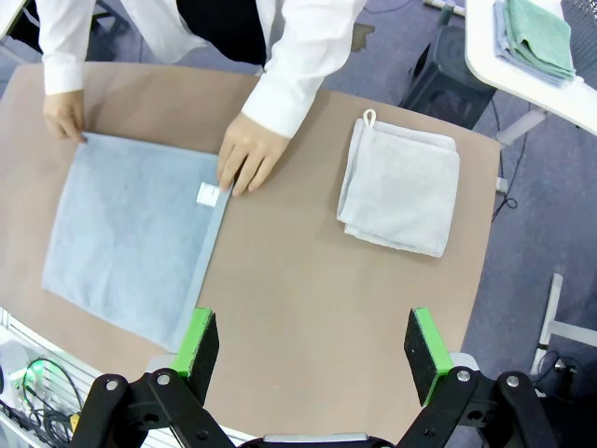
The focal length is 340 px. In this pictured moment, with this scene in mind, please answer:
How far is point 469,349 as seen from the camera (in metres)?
1.335

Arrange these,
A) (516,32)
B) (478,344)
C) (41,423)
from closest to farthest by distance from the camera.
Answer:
(516,32) → (41,423) → (478,344)

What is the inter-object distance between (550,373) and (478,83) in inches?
56.66

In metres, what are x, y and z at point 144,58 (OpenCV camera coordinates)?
(-0.864, -0.962, 1.564)

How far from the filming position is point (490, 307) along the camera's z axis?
1346 millimetres

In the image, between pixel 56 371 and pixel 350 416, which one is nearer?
pixel 350 416

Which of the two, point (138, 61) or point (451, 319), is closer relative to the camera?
point (451, 319)

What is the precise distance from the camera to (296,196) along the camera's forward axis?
529 millimetres

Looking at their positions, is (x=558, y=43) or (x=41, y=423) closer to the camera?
(x=558, y=43)

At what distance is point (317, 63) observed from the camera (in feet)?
1.406

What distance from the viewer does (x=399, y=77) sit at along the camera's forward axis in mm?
1474

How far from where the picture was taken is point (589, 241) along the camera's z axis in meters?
1.326

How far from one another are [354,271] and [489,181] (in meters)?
0.283

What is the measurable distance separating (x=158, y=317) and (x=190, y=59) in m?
1.487

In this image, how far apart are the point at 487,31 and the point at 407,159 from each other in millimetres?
381

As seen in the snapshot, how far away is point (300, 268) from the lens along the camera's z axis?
0.518 m

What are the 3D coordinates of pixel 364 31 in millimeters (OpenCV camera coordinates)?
(331, -1030, 1504)

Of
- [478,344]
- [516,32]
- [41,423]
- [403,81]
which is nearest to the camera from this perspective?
[516,32]

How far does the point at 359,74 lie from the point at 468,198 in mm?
1201

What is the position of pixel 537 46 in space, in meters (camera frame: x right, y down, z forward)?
(0.477, -0.372, 0.480)

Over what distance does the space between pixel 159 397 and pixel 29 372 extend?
955 millimetres

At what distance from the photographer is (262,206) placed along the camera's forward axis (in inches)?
20.91

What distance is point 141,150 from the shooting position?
0.555 metres
